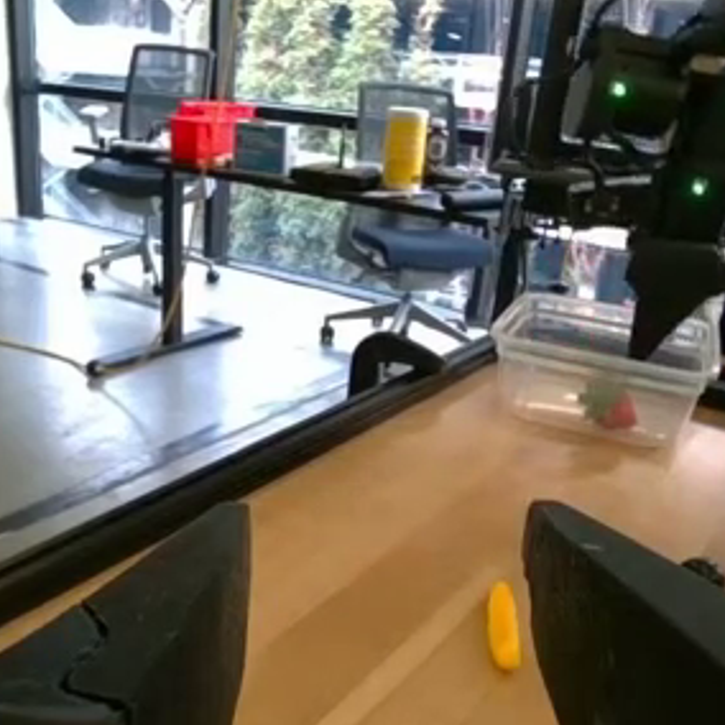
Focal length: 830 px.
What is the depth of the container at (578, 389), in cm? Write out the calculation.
Actual span ≈ 14.4 cm
Opposite edges: (501, 362), (707, 378)
Span in the image = √((707 − 501)² + (378 − 362)²) = 207 px
Depth = focal length × actual span ÷ span in the image = 830 × 14.4 ÷ 207 = 57.7 cm
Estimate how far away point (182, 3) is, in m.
4.033
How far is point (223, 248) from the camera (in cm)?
430.4
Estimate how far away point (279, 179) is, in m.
2.336
